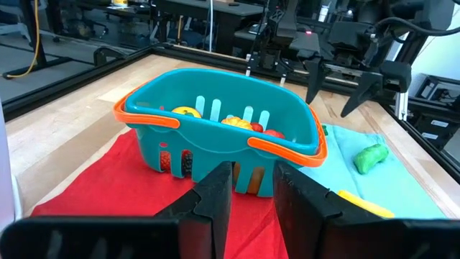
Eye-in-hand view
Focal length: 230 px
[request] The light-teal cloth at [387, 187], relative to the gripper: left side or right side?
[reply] right
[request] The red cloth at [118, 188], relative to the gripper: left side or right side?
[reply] left
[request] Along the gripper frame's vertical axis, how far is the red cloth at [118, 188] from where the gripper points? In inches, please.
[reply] 3.7 inches down
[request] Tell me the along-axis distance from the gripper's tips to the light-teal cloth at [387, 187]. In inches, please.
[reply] approx. 8.1 inches
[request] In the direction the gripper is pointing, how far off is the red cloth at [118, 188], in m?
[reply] approx. 0.130 metres
